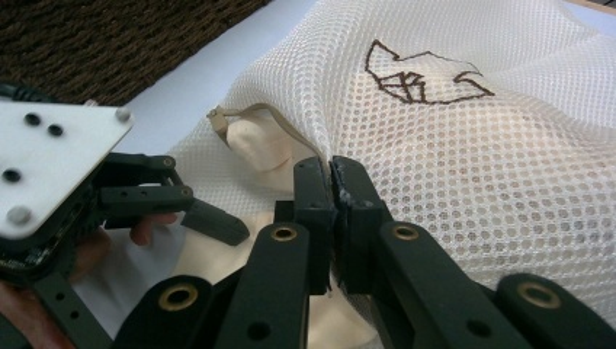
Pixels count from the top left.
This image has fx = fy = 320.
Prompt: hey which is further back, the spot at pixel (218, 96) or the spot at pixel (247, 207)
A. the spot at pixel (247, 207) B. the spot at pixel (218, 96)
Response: B

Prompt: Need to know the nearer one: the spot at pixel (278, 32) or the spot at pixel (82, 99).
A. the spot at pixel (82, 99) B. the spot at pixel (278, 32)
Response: A

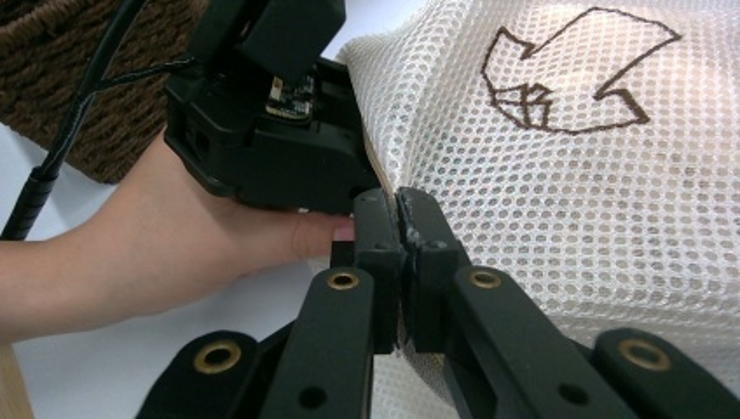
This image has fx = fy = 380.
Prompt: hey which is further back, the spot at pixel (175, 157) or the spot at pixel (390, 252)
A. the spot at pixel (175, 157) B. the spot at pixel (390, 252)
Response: A

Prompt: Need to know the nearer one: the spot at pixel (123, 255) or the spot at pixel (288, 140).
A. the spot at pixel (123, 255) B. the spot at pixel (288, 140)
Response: B

